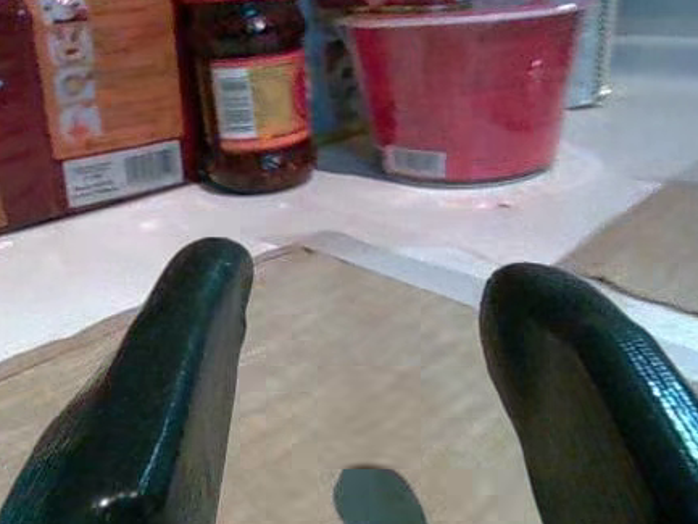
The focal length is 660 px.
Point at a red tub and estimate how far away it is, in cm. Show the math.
Location: (463, 87)
Opposite edges: (367, 101), (563, 92)
Size in the image = sqrt((563 - 367)**2 + (101 - 92)**2) = 196 px
Physical size ~ 10.0 cm
Depth = focal length * physical size / size in the image = 660 * 10.0 / 196 = 33.7 cm
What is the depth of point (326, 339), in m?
0.206
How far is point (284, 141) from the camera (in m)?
0.343
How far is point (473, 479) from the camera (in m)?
0.145
